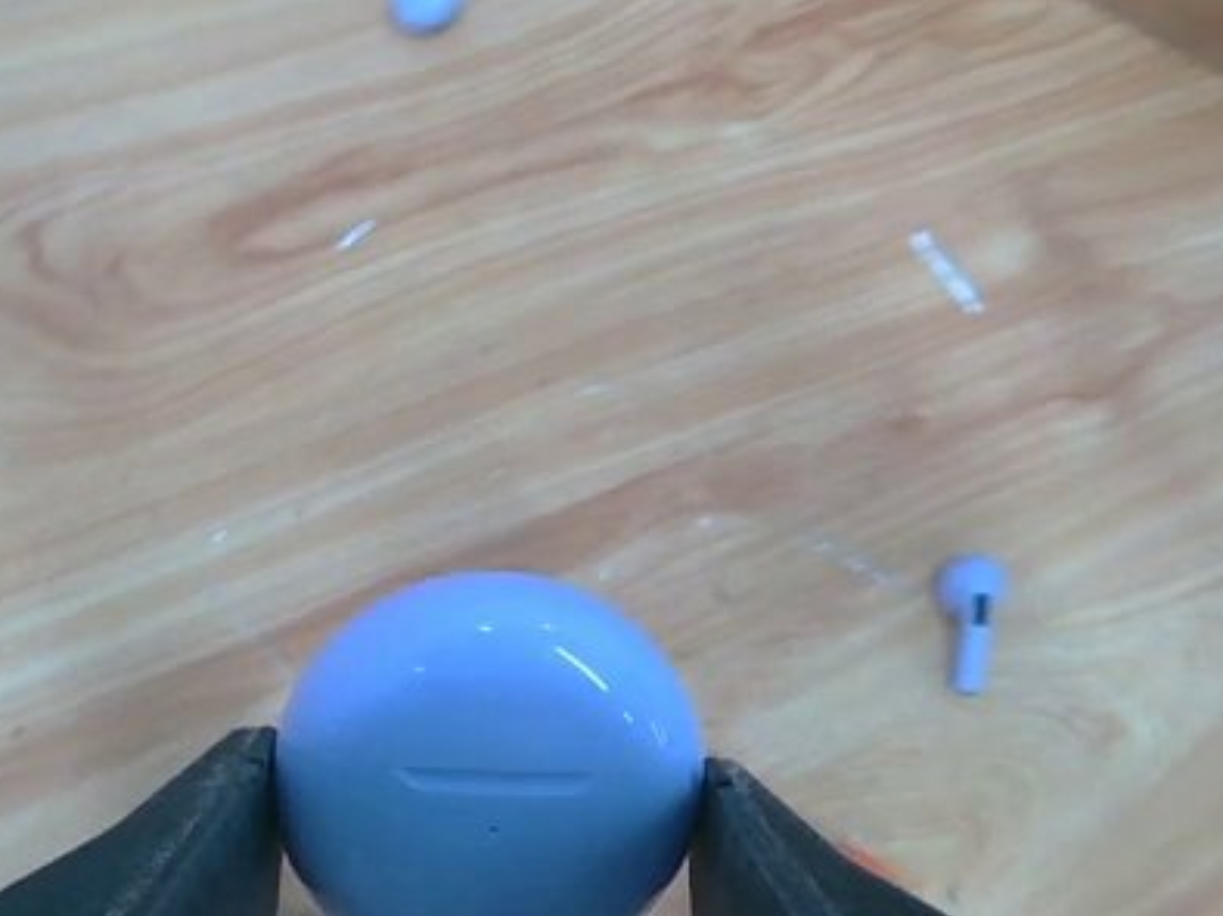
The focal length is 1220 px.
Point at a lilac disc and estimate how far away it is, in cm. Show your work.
Pixel: (491, 743)
Edge pixels: (277, 773), (699, 773)
Size in the image = 699 − 277 = 422 px
True size ≈ 4.6 cm
Distance = focal length × true size ÷ size in the image = 1220 × 4.6 ÷ 422 = 13.3 cm
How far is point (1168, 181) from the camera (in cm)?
34.6
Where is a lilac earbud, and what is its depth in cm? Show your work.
Pixel: (976, 579)
Edge pixels: (971, 554), (971, 693)
Size in the image = 693 − 554 = 139 px
True size ≈ 3.3 cm
Distance = focal length × true size ÷ size in the image = 1220 × 3.3 ÷ 139 = 29.0 cm
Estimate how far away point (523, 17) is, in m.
0.31
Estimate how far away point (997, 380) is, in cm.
31.5
